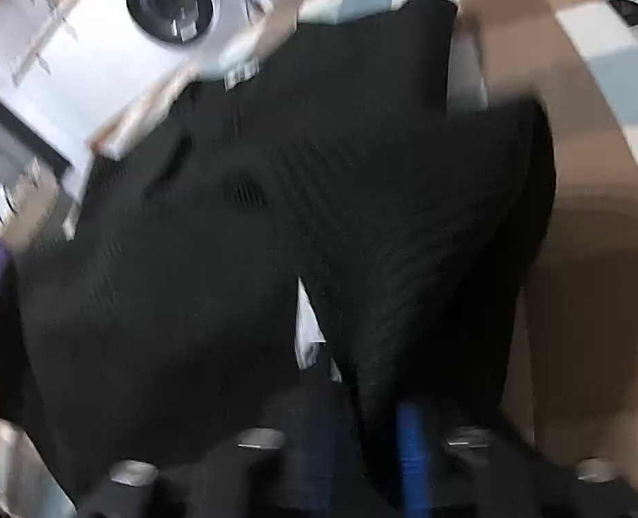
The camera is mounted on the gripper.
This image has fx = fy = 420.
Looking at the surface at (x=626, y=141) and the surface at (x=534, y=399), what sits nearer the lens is the surface at (x=534, y=399).
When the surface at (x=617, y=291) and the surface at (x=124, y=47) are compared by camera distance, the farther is the surface at (x=124, y=47).
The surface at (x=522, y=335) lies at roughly 0.15 m from the camera.
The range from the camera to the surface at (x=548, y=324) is 0.14 m.
